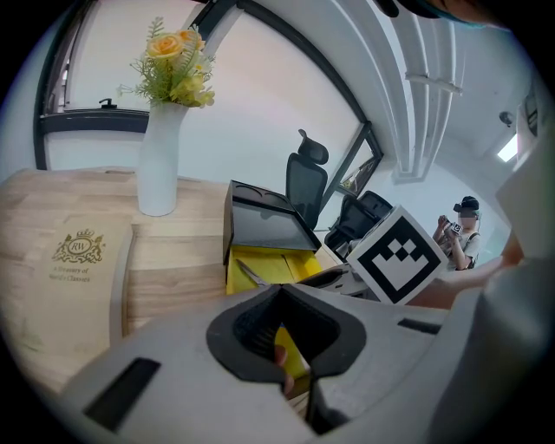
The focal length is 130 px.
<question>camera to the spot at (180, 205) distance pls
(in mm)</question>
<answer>approx. 304 mm</answer>
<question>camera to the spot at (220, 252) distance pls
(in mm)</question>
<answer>approx. 251 mm</answer>
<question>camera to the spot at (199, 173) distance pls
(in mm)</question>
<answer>approx. 775 mm</answer>
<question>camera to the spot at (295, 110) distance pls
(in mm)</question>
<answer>approx. 837 mm</answer>
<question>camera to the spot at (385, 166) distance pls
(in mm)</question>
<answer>approx. 1823 mm</answer>
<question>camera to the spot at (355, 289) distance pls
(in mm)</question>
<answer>approx. 107 mm</answer>
